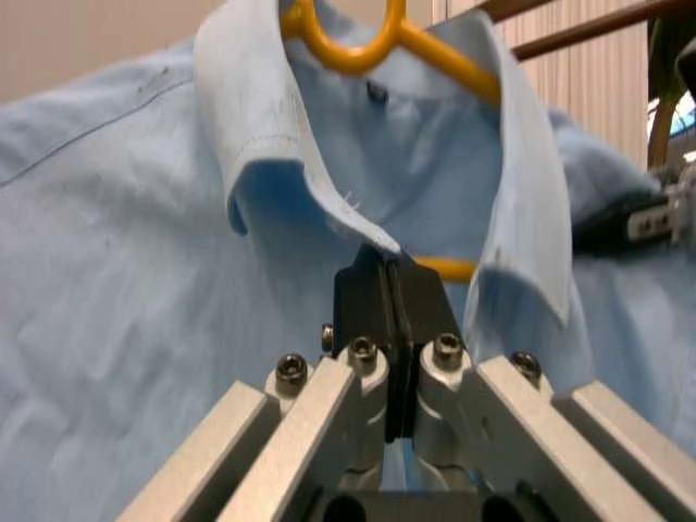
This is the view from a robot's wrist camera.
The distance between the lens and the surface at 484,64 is 7 in.
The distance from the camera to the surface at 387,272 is 5 in.
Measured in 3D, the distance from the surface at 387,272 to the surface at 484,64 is 4 in.
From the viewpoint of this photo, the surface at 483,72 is 6 in away.
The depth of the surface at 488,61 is 6 in.
